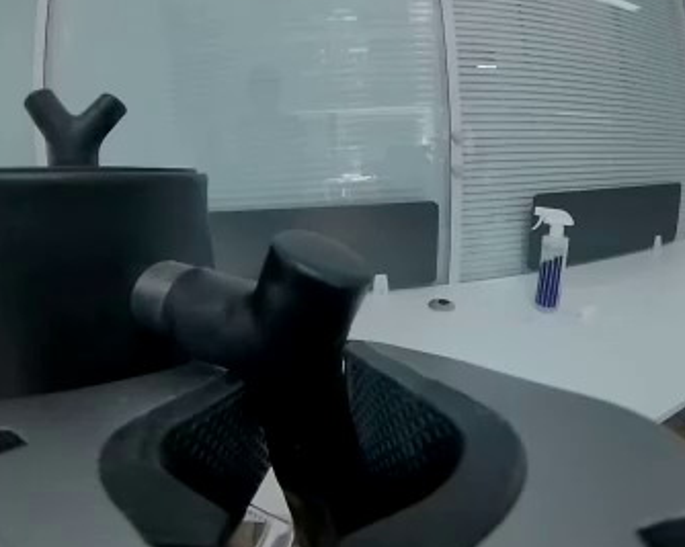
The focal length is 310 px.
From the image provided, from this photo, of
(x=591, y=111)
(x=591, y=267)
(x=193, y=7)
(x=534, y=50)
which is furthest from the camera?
(x=591, y=267)

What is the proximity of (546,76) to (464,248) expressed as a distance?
58.3cm

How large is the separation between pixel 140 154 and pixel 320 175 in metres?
0.526

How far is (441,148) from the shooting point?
0.779m

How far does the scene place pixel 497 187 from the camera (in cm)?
82.7

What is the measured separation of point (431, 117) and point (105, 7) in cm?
104.0

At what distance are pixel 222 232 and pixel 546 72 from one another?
3.479 ft

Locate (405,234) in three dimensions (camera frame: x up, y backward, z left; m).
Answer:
(0.101, -0.824, -0.168)

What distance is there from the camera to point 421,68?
692 millimetres

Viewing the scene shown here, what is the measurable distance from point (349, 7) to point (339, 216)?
57.0 cm

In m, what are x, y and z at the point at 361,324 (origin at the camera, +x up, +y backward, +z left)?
(-0.121, -0.749, -0.046)

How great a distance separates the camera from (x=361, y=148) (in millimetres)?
768

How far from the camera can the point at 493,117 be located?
751 millimetres

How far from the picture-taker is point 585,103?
74.5cm

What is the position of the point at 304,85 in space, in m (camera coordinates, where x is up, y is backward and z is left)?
(0.482, -0.693, 0.096)

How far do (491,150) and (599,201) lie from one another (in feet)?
1.431

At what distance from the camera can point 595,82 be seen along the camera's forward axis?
0.720 m

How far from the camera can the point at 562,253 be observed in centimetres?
65.5

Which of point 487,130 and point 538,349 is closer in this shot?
point 538,349

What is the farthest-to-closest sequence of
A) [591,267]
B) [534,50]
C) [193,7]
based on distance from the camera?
[591,267] > [534,50] > [193,7]

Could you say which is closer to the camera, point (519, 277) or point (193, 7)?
point (193, 7)

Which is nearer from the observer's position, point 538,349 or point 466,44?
point 538,349

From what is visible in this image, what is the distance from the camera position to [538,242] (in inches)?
34.41
